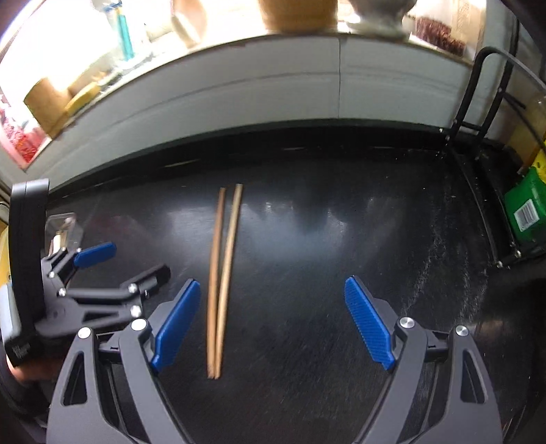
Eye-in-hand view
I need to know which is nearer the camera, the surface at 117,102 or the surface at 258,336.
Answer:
The surface at 258,336.
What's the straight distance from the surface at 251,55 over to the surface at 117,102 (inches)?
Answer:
Roughly 8.6 in.
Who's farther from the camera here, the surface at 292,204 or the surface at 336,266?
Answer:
The surface at 292,204.
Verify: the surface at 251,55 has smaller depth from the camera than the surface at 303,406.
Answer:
No.
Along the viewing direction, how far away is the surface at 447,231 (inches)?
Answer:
Roughly 8.2 in.
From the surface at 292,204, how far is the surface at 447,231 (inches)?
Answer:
Roughly 8.4 in.
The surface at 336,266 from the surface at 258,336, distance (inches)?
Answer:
Roughly 4.3 in.
